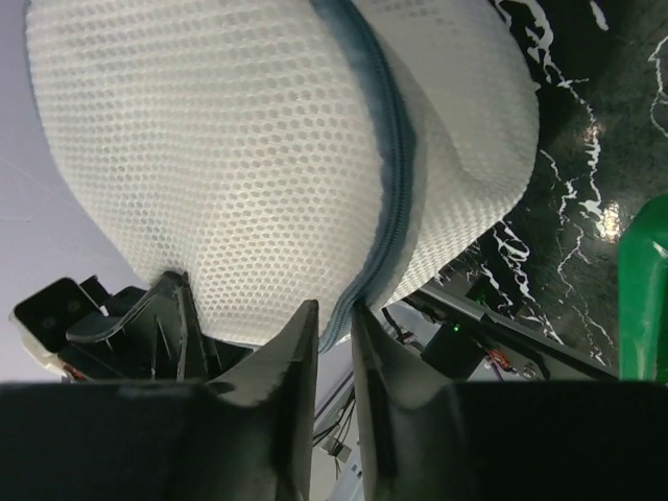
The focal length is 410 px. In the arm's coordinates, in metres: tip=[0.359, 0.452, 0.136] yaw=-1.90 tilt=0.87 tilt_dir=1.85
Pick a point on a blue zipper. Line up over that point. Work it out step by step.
Blue zipper: pixel (392, 146)
Where the gripper would land: (340, 300)
Error right in the picture ≈ -0.017 m (as if seen from straight overhead; perspective puts the point's pixel right of the landing spot)
Error up in the picture ≈ 0.040 m
Picture right, in the arm's axes = (cos(yaw), sin(yaw)) = (cos(-1.90), sin(-1.90)) = (-0.323, -0.946)
Picture up, in the arm's axes = (-sin(yaw), cos(yaw)) = (0.946, -0.323)
Move = error right × picture right + error up × picture up = -0.017 × (-0.323, -0.946) + 0.040 × (0.946, -0.323) = (0.043, 0.003) m
Goal = tip + move = (0.359, 0.452) + (0.043, 0.003) = (0.402, 0.455) m
Distance to move = √(0.043² + 0.003²) = 0.043 m
Lined up already (within 0.02 m)? 0.043 ≥ 0.02, so no
